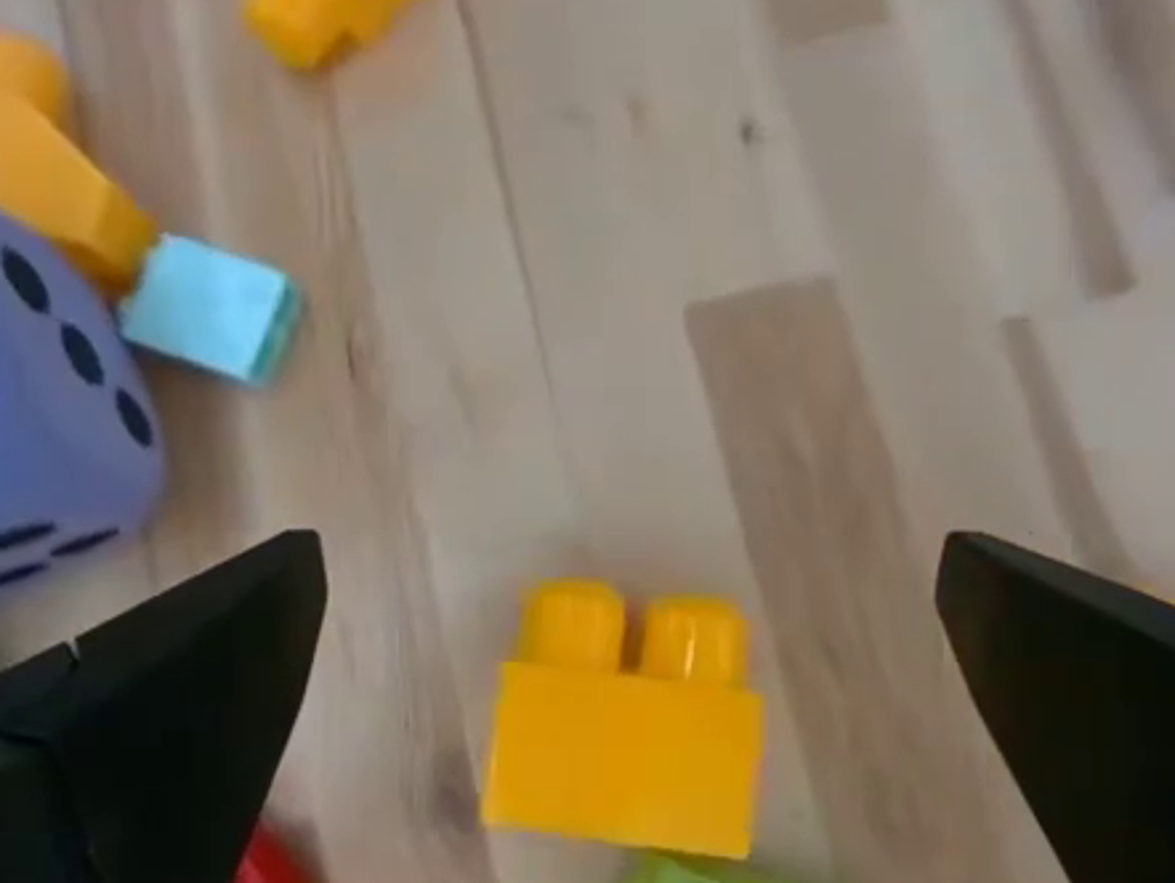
1. To pick up the yellow block, how wide is it across?
6.4 centimeters
2. width of the pale blue brick?
4.3 centimeters
3. Along the viewing direction, how far away is the pale blue brick?
23.6 centimeters
